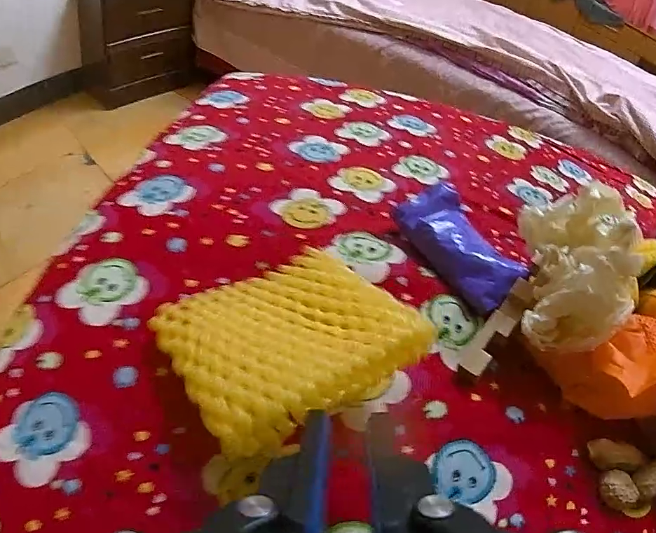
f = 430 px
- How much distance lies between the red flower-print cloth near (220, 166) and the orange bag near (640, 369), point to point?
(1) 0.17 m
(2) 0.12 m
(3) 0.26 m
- 3
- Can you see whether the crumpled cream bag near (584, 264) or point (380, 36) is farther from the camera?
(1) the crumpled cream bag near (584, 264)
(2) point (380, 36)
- 2
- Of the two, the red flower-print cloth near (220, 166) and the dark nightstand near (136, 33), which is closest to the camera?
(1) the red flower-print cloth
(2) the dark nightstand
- 1
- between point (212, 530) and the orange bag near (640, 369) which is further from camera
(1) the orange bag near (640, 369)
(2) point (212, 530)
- 1
